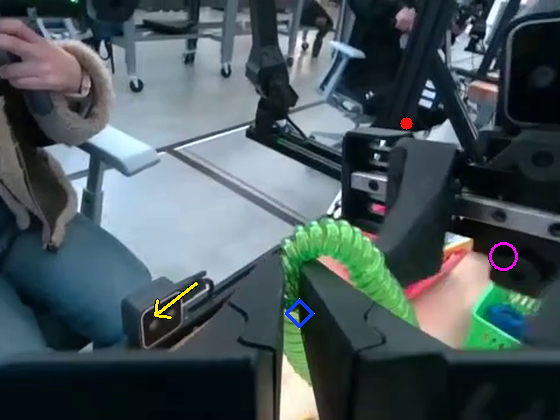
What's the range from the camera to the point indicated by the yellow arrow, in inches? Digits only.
12.2
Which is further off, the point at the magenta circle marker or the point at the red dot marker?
point at the red dot marker
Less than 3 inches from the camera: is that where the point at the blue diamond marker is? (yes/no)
no
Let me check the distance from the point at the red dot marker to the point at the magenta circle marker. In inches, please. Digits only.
17.0
